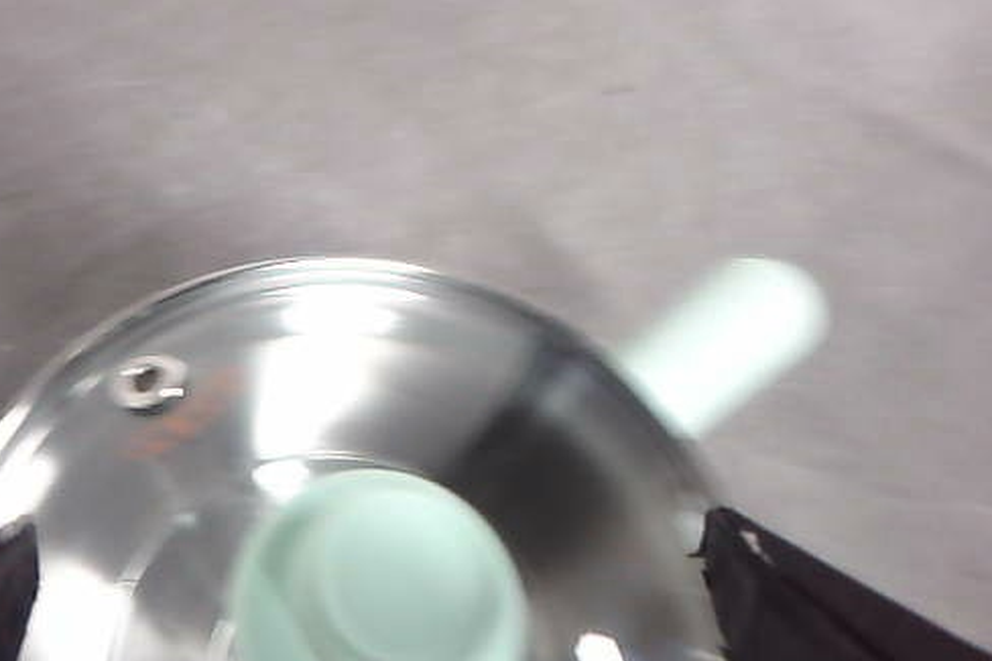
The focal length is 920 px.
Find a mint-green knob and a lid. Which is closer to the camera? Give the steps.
Mint-green knob: at (379, 594), depth ≈ 13.6 cm
Lid: at (368, 422), depth ≈ 21.4 cm
Compare the depths: 13.6 < 21.4
Closer: mint-green knob
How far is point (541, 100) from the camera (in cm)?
43.2
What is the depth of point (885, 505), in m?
0.360
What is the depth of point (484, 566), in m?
0.143
